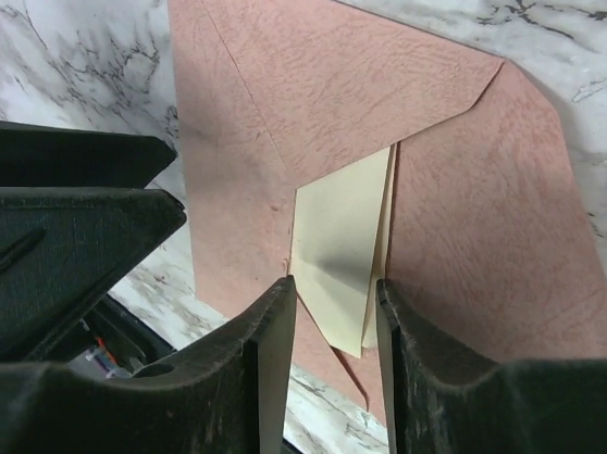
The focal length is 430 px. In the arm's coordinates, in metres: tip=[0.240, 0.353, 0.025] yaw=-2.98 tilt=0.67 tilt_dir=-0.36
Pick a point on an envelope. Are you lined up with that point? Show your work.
Envelope: pixel (361, 148)
Going straight down, the gripper lands at: (350, 275)
Gap right in the picture: about 0.006 m
Gap up in the picture: about 0.051 m
Picture right, in the arm's axes = (cos(yaw), sin(yaw)) = (cos(-2.98), sin(-2.98)) = (-0.987, -0.161)
Picture up, in the arm's axes = (-sin(yaw), cos(yaw)) = (0.161, -0.987)
Move = gap right * picture right + gap up * picture up = 0.006 * (-0.987, -0.161) + 0.051 * (0.161, -0.987) = (0.002, -0.051) m
New position = tip + move = (0.240, 0.353) + (0.002, -0.051) = (0.242, 0.302) m
Length of the move = sqrt(0.002^2 + (-0.051)^2) = 0.051 m
Lined up (within 0.02 m)? 0.051 >= 0.02, so no
